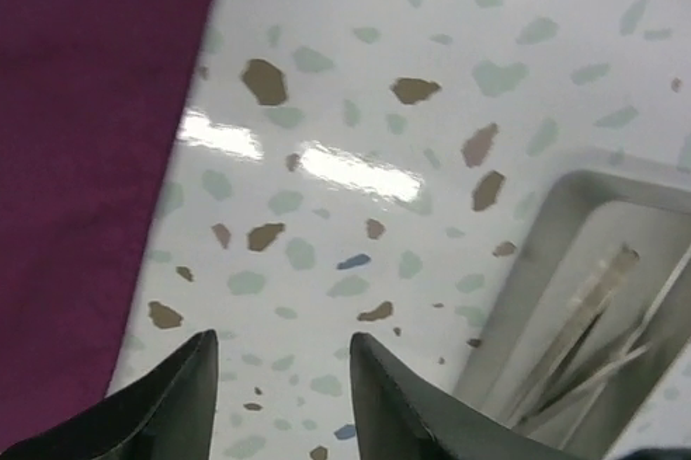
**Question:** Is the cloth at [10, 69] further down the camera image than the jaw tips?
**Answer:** No.

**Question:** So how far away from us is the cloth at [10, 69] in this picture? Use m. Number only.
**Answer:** 0.214

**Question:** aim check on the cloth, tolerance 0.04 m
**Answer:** No.

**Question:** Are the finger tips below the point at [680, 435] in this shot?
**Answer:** No.

